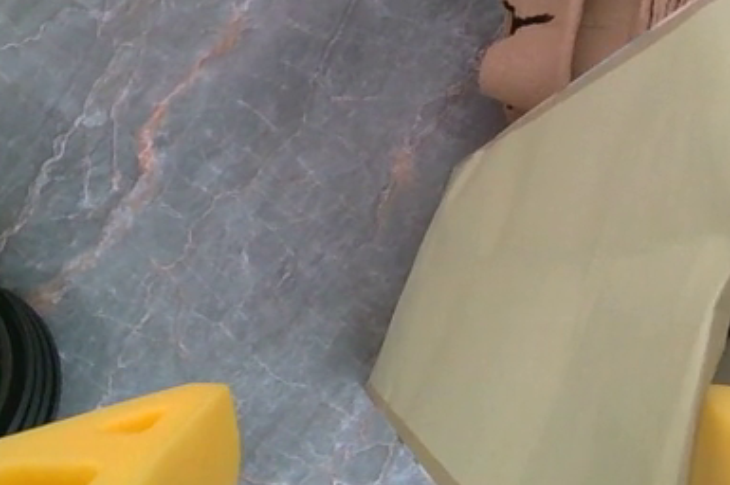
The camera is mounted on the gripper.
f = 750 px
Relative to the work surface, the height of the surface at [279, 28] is 0.0 centimeters.
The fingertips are 24.6 centimeters off the work surface.
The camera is 34.3 centimeters above the work surface.
